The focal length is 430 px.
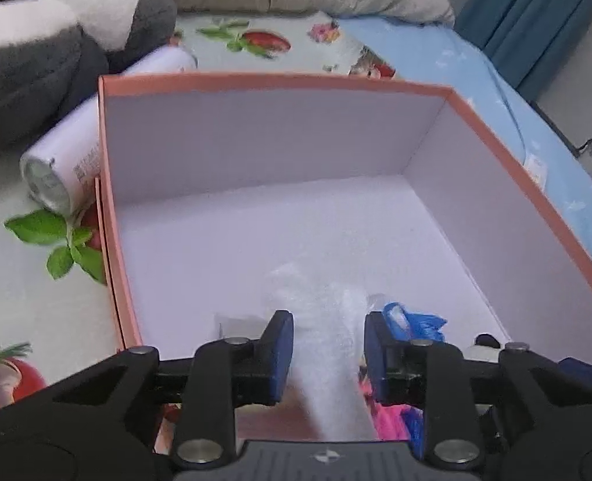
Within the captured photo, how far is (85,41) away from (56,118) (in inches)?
2.93

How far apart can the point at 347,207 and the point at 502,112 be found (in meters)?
0.436

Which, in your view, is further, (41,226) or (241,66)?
(241,66)

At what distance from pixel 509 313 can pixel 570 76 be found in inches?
84.40

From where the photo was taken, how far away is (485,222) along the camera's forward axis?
0.366 m

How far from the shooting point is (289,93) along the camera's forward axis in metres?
0.310

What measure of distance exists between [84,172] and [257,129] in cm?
13.6

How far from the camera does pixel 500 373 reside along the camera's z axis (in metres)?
0.090

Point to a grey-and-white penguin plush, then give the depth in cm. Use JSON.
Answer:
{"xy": [39, 53], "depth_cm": 27.4}

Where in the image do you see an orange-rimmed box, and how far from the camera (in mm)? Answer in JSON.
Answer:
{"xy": [272, 79], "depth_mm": 296}

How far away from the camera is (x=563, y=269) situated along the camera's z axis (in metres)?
0.297

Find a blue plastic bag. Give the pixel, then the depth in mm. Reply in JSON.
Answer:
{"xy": [412, 320], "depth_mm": 268}

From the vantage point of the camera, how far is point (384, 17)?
73.6 centimetres

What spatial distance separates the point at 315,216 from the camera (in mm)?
383

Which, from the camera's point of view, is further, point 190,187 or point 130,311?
point 190,187

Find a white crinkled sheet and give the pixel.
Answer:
[330,320]

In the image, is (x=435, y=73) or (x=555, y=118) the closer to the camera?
(x=435, y=73)

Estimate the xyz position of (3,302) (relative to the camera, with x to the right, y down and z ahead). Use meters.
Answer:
(-0.207, 0.046, 0.254)

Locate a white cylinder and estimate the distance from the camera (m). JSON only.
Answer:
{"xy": [63, 163], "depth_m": 0.275}

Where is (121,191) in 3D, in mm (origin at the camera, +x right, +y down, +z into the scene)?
(-136, -36, 318)

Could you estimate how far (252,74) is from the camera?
0.936 feet

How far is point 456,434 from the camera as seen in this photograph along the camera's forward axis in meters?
0.064
